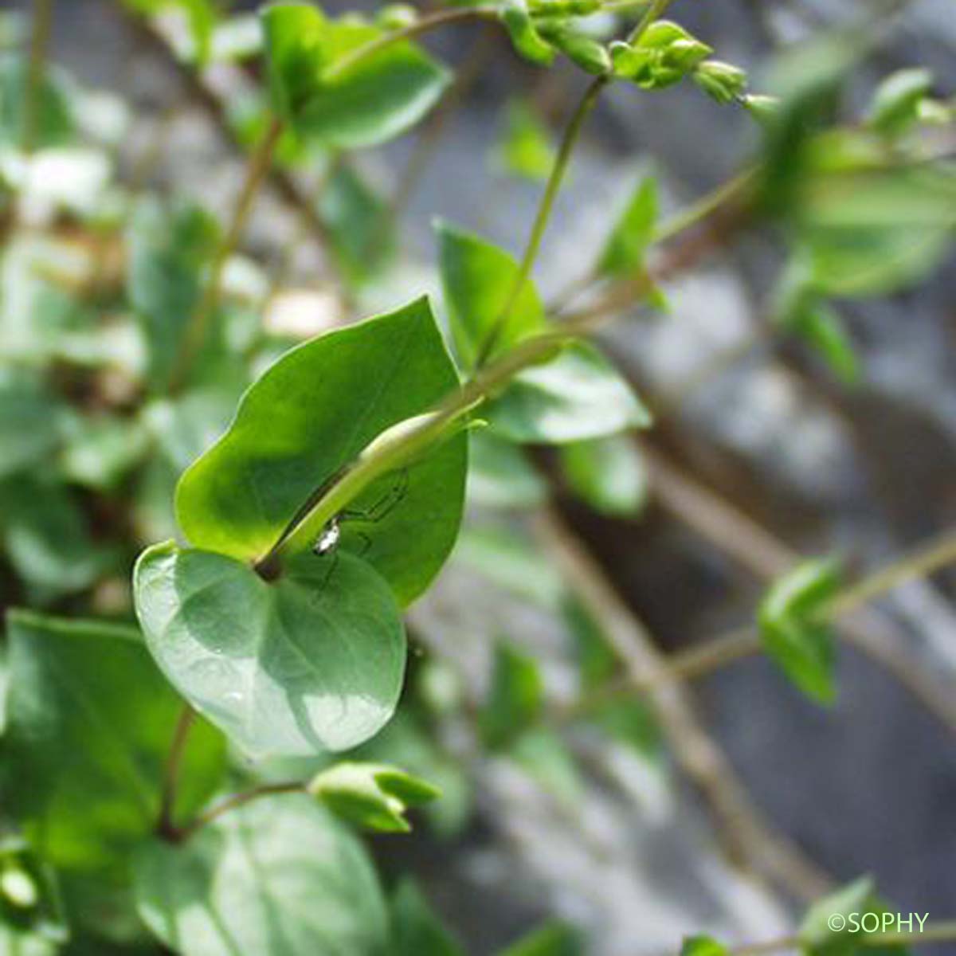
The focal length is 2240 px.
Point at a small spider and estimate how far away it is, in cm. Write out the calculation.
Location: (358, 517)
Endpoints: (316, 555), (407, 481)
Size in the image = √((407 - 316)² + (555 - 481)²) = 117 px
Physical size ≈ 1.0 cm
Distance = focal length · physical size / size in the image = 2240 · 1.0 / 117 = 19.1 cm
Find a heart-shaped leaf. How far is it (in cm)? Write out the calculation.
Location: (331, 439)
Endpoints: (187, 536), (457, 382)
Size in the image = √((457 - 187)² + (536 - 382)²) = 311 px
Physical size ≈ 2.7 cm
Distance = focal length · physical size / size in the image = 2240 · 2.7 / 311 = 19.4 cm
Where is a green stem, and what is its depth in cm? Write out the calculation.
Location: (544, 213)
Endpoints: (481, 365), (601, 76)
Size in the image = √((601 - 481)² + (365 - 76)²) = 313 px
Physical size ≈ 2.8 cm
Distance = focal length · physical size / size in the image = 2240 · 2.8 / 313 = 20.0 cm
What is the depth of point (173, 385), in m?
0.271
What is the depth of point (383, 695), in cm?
18.3
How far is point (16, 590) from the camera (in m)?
0.290
